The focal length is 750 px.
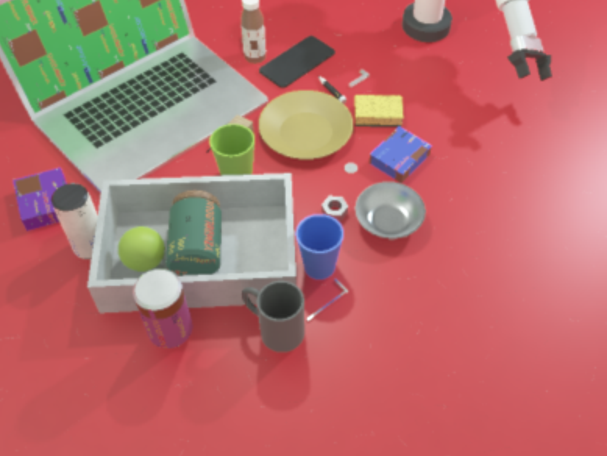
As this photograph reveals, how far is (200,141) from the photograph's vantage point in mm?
1374

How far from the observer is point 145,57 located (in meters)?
1.49

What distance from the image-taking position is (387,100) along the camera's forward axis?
140.4 cm

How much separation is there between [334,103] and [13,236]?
0.60m

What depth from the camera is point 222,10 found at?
1.61 m

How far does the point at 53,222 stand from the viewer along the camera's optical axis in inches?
50.28

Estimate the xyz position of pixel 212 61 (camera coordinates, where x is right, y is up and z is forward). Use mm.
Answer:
(-177, 327, 1494)

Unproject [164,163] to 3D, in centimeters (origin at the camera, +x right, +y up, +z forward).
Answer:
(-24.3, 11.4, 134.5)

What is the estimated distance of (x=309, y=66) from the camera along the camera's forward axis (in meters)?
1.49

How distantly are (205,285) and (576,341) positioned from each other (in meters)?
0.57

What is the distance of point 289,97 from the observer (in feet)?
4.66

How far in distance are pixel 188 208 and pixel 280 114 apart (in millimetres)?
318

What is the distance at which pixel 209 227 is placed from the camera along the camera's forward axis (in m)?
1.18

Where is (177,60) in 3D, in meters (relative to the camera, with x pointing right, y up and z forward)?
(-0.246, 0.329, 1.495)

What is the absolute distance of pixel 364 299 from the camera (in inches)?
46.56
